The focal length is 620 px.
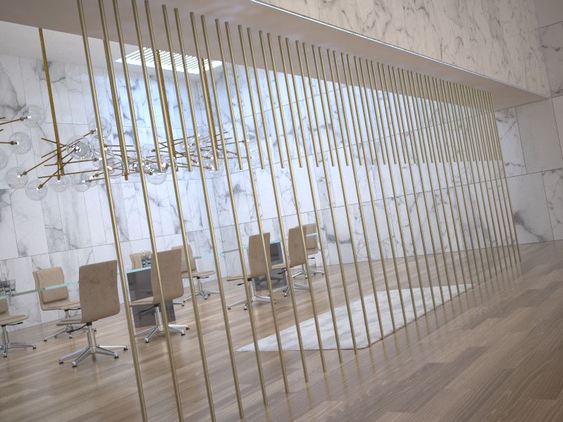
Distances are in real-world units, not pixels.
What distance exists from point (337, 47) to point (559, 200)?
7444mm

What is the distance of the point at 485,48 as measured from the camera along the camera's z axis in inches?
321

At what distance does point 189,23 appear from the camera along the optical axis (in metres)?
4.14

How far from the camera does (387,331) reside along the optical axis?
5.44 meters

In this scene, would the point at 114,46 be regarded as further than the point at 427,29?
Yes

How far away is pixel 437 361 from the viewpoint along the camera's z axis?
4.24 meters

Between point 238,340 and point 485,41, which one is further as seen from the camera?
point 485,41

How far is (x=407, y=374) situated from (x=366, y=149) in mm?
9543

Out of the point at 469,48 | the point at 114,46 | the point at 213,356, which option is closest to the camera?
the point at 213,356

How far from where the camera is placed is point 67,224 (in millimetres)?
11954

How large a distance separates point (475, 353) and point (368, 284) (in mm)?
4847

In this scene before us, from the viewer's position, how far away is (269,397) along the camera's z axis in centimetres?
400

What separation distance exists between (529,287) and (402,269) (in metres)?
3.91

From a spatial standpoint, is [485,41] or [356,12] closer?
[356,12]

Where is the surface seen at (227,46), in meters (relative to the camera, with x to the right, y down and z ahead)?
(-0.42, -1.27, 4.81)

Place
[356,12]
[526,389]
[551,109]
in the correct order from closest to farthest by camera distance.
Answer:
[526,389] < [356,12] < [551,109]

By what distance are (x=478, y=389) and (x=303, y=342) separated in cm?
225

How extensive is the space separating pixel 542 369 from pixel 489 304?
2.39 meters

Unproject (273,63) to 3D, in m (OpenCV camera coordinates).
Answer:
(-0.06, -1.06, 4.47)

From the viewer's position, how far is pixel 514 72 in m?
9.20

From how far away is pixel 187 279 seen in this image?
14.4 m

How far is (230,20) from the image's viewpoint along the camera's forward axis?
421 cm

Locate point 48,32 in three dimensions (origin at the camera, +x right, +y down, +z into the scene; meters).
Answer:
(-4.02, -3.08, 10.60)
